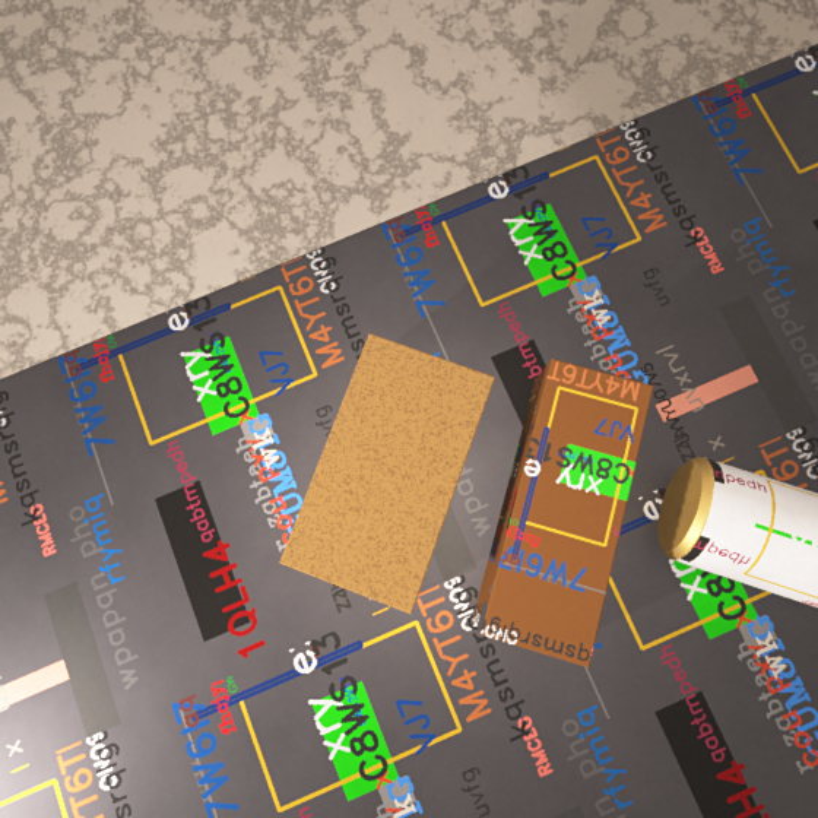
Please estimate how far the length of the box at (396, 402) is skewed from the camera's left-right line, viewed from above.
70 degrees.
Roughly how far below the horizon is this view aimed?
80 degrees.
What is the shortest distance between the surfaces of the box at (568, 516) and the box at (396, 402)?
3.0 cm.
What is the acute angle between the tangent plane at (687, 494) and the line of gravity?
0 degrees.
